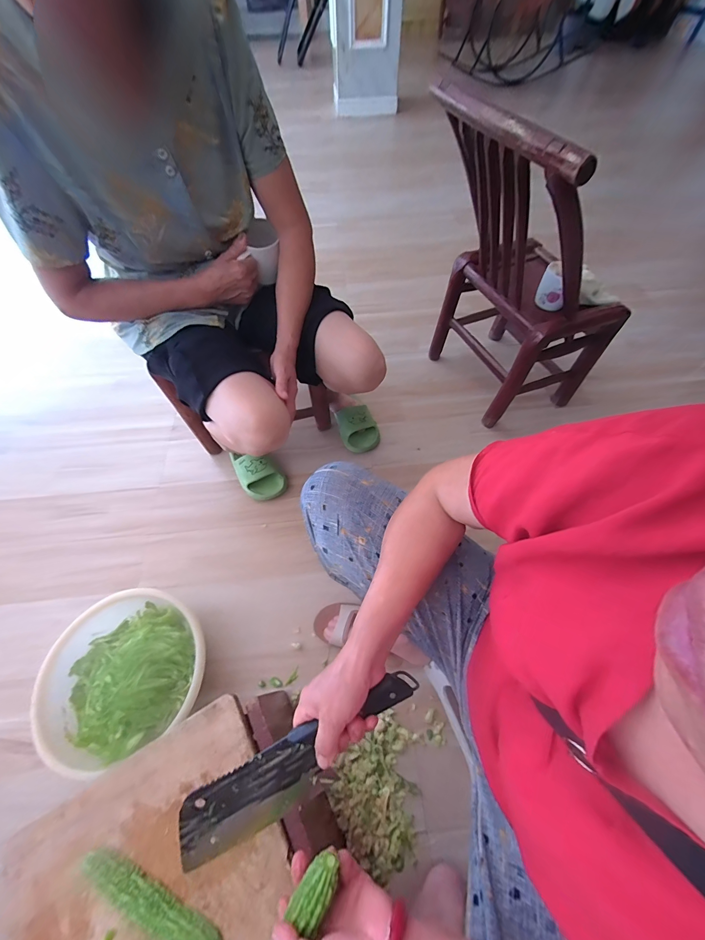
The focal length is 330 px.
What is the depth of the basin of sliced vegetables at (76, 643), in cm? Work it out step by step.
Edges: (31, 737), (201, 627)
Actual span ≈ 39.8 cm
Apparent span = √((201 − 31)² + (737 − 627)²) = 202 px
Depth = focal length × actual span / apparent span = 330 × 39.8 / 202 = 65.0 cm
